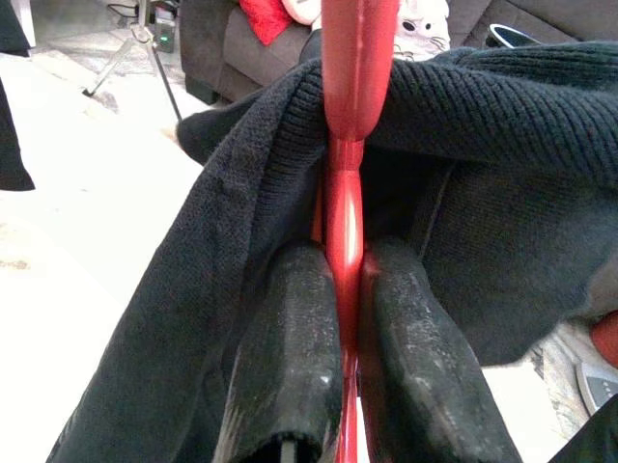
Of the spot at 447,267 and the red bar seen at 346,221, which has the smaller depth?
the red bar seen at 346,221
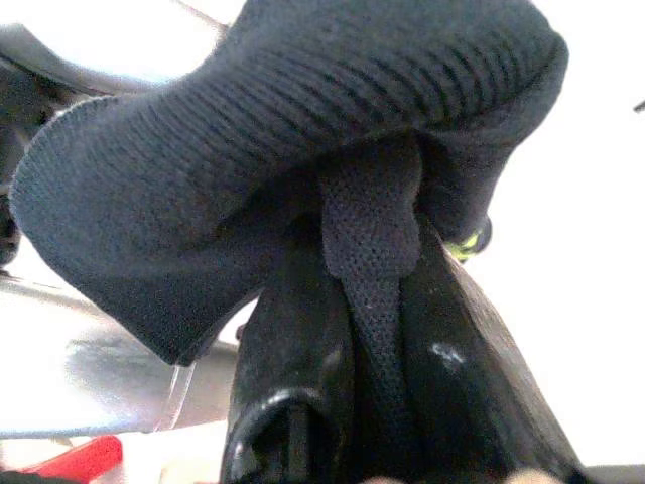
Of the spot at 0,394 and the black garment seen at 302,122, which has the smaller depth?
the black garment seen at 302,122
